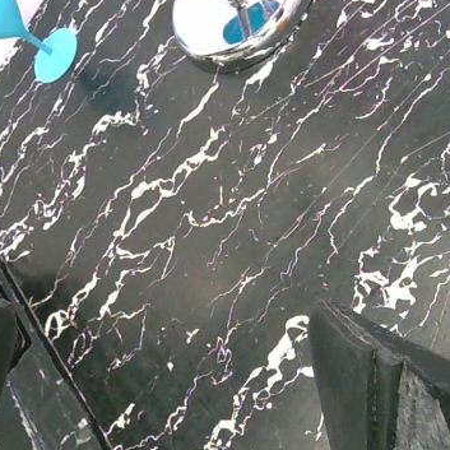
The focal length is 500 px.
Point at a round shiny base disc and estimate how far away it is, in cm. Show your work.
Position in the image: (52, 65)
Opposite edges: (41, 82), (70, 29)
Apparent size = √((70 - 41)² + (82 - 29)²) = 60 px
Actual size ≈ 7.5 cm
Distance = focal length × actual size / apparent size = 500 × 7.5 / 60 = 62.5 cm
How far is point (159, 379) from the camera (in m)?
0.448
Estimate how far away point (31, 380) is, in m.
0.538
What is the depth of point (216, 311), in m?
0.431
